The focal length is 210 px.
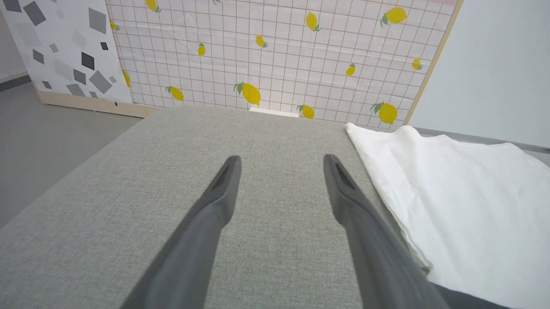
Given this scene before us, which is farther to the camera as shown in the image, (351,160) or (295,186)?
(351,160)

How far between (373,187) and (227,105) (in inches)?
31.92

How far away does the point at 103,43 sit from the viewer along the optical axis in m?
0.85

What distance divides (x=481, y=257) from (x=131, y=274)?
307 mm

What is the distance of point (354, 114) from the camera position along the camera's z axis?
0.91 m

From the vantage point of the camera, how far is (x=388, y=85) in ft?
2.71

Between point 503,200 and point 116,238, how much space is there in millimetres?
437

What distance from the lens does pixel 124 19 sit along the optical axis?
79.4cm

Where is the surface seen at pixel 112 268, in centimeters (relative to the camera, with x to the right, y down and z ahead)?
(-13.1, 9.9, 16.5)

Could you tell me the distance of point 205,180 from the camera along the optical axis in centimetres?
25.1

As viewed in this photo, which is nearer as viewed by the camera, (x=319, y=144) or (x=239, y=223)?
(x=239, y=223)

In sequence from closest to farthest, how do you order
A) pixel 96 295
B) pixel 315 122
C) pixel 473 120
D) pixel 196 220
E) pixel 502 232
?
pixel 196 220, pixel 96 295, pixel 502 232, pixel 315 122, pixel 473 120

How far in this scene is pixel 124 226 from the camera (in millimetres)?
195

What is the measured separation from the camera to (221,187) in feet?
0.29

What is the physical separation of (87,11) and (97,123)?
48.4cm

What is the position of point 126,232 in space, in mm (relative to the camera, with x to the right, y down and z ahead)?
(-137, 80, 191)

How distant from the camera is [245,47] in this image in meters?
0.81

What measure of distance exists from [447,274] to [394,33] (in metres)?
0.80

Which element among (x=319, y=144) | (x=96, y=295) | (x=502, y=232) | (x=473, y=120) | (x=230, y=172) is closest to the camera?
(x=230, y=172)

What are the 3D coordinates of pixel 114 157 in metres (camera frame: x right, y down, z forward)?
(-0.216, 0.015, 0.281)

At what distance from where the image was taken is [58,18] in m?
0.81

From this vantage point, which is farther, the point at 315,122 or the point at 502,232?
the point at 315,122

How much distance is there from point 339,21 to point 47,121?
138.8 cm
